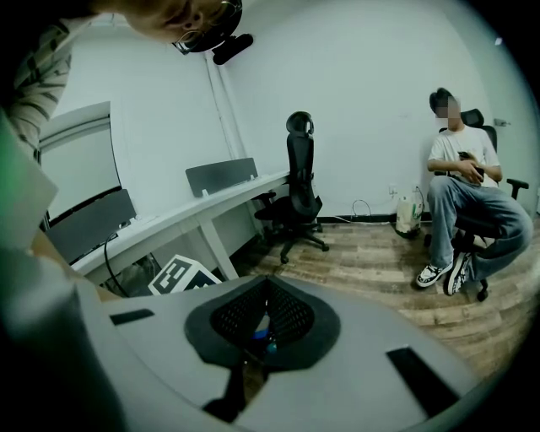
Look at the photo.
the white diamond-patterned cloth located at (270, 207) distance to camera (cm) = Not found.
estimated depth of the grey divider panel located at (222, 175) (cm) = 110.5
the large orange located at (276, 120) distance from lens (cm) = Large orange not found.
